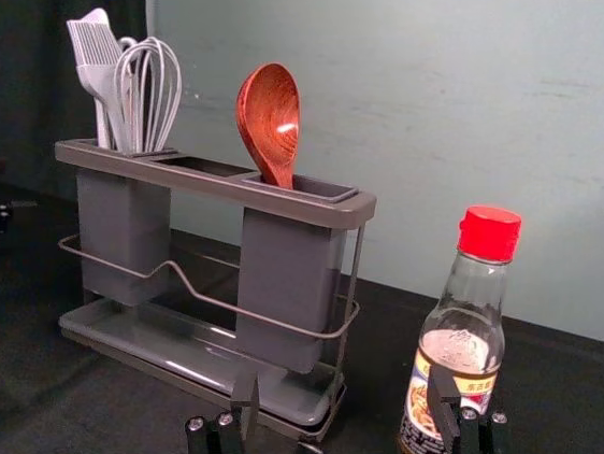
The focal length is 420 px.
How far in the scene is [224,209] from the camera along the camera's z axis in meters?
0.960

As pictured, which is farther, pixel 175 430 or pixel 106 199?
pixel 106 199

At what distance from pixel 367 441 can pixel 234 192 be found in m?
0.187

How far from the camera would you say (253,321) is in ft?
0.917

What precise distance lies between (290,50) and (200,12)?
213 mm

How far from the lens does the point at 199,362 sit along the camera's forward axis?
33.0cm

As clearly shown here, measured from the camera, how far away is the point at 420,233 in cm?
81.0

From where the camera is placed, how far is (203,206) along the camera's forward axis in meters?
0.978

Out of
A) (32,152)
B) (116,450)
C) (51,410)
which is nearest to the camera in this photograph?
(116,450)

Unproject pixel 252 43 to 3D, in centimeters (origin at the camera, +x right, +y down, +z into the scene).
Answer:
(-9.8, -36.2, 83.4)

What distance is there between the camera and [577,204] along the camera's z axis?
699mm

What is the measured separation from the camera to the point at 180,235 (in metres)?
0.625

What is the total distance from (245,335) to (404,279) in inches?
24.09

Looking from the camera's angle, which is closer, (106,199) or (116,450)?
(116,450)

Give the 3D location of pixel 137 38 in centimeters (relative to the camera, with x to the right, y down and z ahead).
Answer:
(-34.1, -39.1, 87.9)

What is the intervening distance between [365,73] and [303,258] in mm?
609

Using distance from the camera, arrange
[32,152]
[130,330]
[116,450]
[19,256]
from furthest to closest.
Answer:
[32,152], [19,256], [130,330], [116,450]

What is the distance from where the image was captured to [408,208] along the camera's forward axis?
80.5 cm

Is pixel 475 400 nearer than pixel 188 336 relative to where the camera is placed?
Yes

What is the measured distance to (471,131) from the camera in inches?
28.78

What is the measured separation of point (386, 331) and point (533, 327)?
0.582ft

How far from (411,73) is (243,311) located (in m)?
0.615

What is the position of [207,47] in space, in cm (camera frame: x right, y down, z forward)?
(-19.3, -36.9, 87.2)
